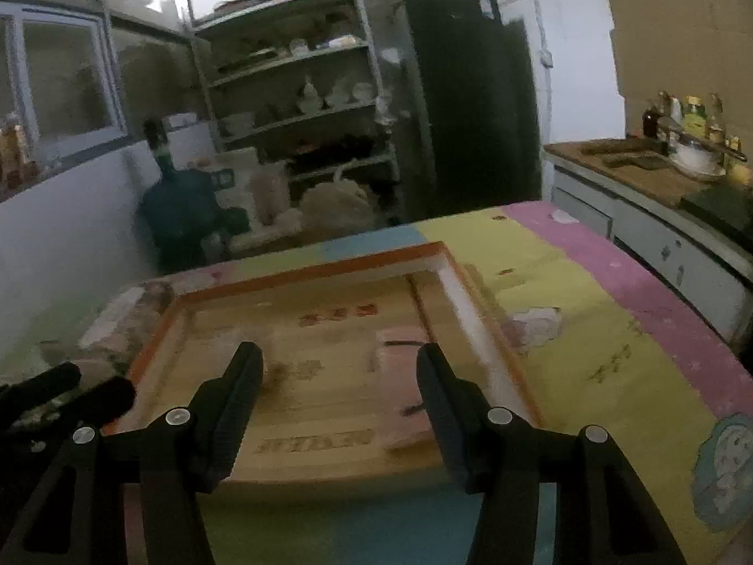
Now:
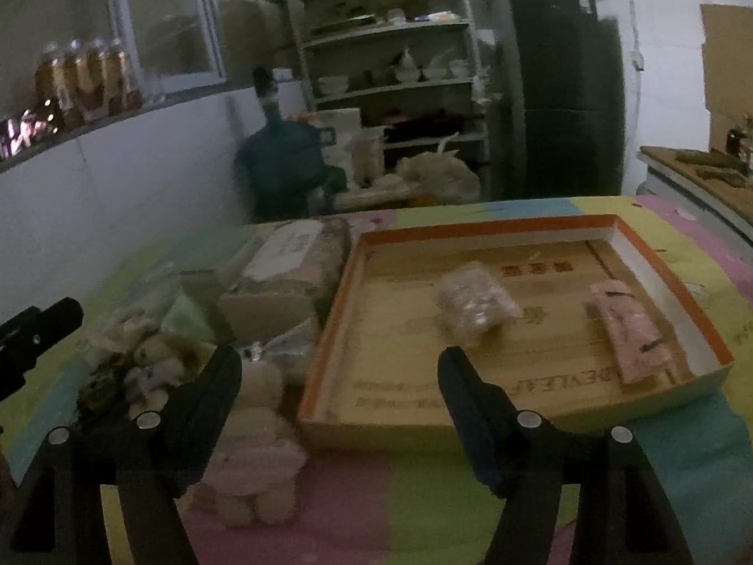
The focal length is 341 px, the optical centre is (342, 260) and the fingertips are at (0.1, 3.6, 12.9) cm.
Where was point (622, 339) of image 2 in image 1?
[385, 399]
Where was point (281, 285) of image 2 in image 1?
[93, 353]
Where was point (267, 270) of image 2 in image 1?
[90, 339]
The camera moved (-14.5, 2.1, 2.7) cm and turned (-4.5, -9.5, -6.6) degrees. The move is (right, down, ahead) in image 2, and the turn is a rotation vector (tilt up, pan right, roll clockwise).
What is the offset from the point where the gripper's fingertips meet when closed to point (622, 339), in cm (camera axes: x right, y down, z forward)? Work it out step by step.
Match in image 1: (385, 399)
Lens distortion: too large to triangulate
Estimated depth ~ 17.4 cm
Right of the camera ~ 19.7 cm
Down from the camera ~ 5.6 cm
Offset = (right, down, depth) - fingertips = (19.7, 5.6, 17.4) - (0.1, 3.6, 12.9) = (19.6, 2.0, 4.5) cm
Would the fingertips close on that exact spot? no
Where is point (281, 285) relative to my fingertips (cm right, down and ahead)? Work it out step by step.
Match in image 1: (93, 353)
Lens distortion: too large to triangulate
Estimated depth ~ 25.7 cm
Right of the camera = (x - centre x) * depth / focal length = (281 - 342) * 25.7 / 341 = -4.6 cm
Down from the camera = (y - centre y) * depth / focal length = (285 - 260) * 25.7 / 341 = 1.9 cm
Offset = (right, down, depth) - fingertips = (-4.6, 1.9, 25.7) - (0.1, 3.6, 12.9) = (-4.7, -1.7, 12.8) cm
Would the fingertips close on that exact spot? no
